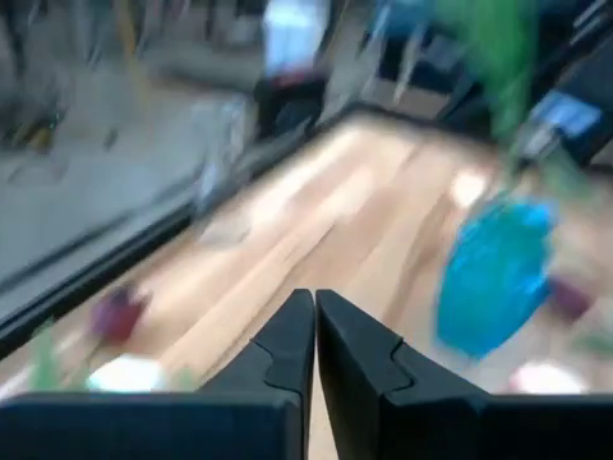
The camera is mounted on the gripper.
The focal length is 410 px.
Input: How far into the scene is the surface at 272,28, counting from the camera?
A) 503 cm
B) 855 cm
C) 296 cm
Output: C) 296 cm
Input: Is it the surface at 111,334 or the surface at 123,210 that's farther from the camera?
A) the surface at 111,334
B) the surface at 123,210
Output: B) the surface at 123,210
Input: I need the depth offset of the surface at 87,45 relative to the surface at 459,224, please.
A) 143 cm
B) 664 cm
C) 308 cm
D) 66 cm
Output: C) 308 cm
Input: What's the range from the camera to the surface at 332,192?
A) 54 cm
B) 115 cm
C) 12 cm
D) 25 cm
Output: A) 54 cm
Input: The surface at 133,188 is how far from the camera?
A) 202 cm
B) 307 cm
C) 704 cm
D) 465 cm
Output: A) 202 cm
